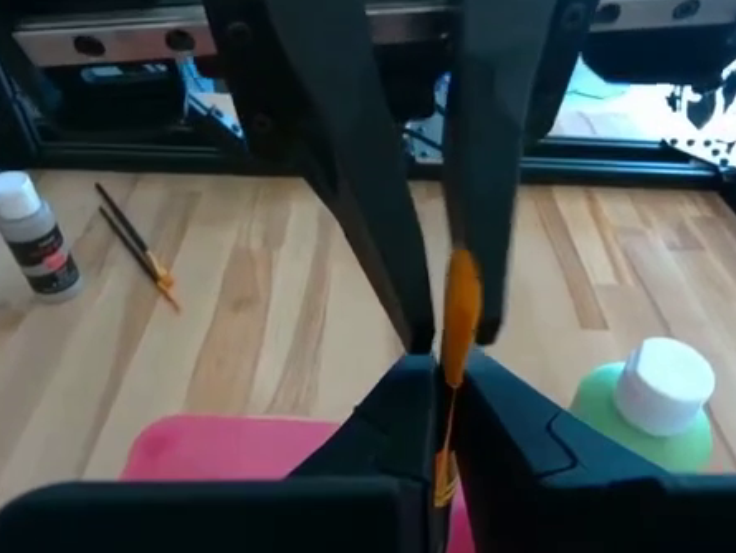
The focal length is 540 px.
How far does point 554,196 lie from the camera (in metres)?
0.545

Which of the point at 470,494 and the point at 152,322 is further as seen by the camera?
the point at 152,322

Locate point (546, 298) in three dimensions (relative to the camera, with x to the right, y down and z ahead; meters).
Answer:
(0.147, 0.018, 0.432)

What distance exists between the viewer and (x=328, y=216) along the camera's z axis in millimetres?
511

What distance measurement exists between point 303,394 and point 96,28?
0.276 m

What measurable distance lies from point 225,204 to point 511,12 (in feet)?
1.489

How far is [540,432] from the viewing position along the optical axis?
6.6 cm

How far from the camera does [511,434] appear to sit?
0.218ft

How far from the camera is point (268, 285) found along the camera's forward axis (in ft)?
1.446

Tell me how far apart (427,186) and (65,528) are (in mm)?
536

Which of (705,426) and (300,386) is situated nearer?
(705,426)

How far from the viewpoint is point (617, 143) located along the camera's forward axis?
59.3 cm

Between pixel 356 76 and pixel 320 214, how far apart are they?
420mm

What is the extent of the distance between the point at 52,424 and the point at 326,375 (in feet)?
0.566

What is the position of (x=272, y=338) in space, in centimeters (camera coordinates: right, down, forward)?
(-6.9, 4.5, 40.0)

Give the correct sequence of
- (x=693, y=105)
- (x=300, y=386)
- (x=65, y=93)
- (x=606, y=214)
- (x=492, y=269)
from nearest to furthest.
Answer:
(x=492, y=269) → (x=65, y=93) → (x=300, y=386) → (x=606, y=214) → (x=693, y=105)

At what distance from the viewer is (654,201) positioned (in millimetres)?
540

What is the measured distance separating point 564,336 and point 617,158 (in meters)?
0.287

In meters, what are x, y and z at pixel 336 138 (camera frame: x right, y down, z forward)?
(-0.005, -0.024, 0.093)

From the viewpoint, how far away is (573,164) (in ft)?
1.834

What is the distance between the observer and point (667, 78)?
0.489 ft

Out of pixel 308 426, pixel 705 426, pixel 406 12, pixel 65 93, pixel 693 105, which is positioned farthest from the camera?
pixel 693 105

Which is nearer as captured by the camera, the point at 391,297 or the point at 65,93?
the point at 391,297
